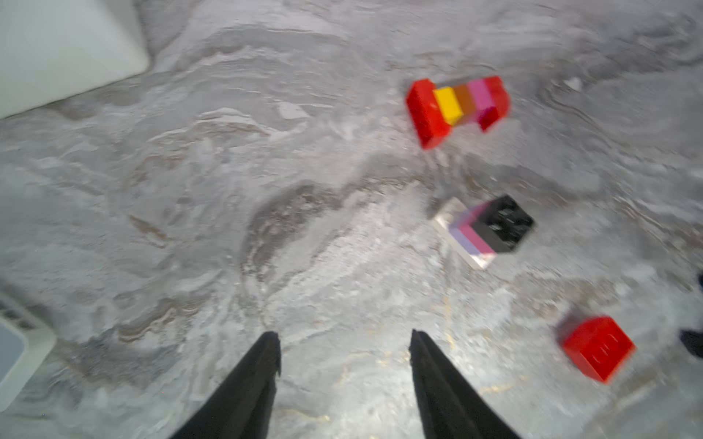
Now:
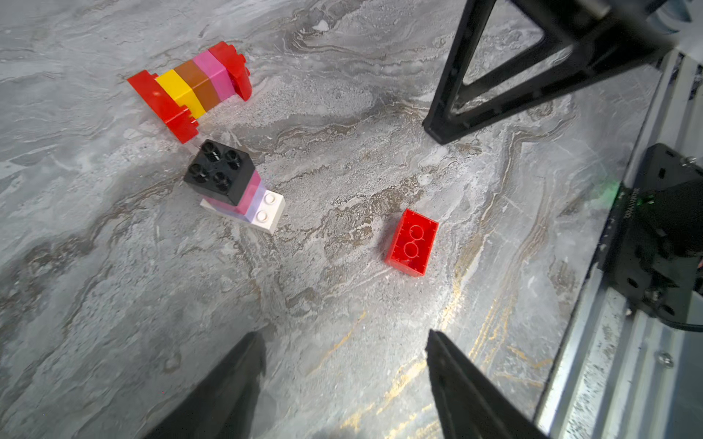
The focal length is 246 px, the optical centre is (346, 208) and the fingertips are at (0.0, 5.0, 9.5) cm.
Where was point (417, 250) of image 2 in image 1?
[605, 358]
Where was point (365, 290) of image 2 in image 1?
[533, 358]
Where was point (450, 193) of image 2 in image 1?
[642, 316]
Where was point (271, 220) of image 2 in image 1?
[486, 262]
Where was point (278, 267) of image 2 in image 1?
[468, 297]
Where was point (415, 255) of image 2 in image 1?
[601, 361]
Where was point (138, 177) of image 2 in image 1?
[382, 163]
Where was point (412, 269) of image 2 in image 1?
[594, 370]
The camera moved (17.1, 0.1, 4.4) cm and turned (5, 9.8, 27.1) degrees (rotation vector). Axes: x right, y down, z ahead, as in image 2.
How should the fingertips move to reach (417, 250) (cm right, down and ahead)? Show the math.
Match in image 1: (605, 358)
Lens distortion: small
With the camera's turn undone = (605, 358) rotated by (-5, -9.8, -27.1) degrees = (573, 250)
Disparity in x = 573 - 417 = 156 px
Pixels from centre = 573 - 346 = 227 px
Depth = (focal length * move right - pixels from centre * move ahead) / disparity = (246 * 17.1 - 227 * 4.4) / 156 = (4206.6 - 998.8) / 156 = 3207.8 / 156 = 20.6 cm
Right of the camera ~ 6.0 cm
Down from the camera ~ 3.3 cm
Offset = (right, down, depth) - fingertips = (6.0, 3.3, 20.6) - (0.0, 5.0, 9.5) = (6.0, -1.7, 11.1) cm
Would closing now pinch that exact spot? no
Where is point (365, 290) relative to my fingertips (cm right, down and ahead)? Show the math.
Match in image 1: (533, 358)
Lens distortion: small
With the camera's turn undone = (533, 358) rotated by (-5, -9.8, -27.1) degrees = (526, 281)
Disparity in x = 526 - 365 = 161 px
Pixels from centre = 526 - 346 = 180 px
Depth = (focal length * move right - pixels from centre * move ahead) / disparity = (246 * 17.1 - 180 * 4.4) / 161 = (4206.6 - 792) / 161 = 3414.6 / 161 = 21.2 cm
Right of the camera ~ 1.7 cm
Down from the camera ~ 6.7 cm
Offset = (right, down, depth) - fingertips = (1.7, 6.7, 21.2) - (0.0, 5.0, 9.5) = (1.7, 1.7, 11.7) cm
Would closing now pinch that exact spot? no
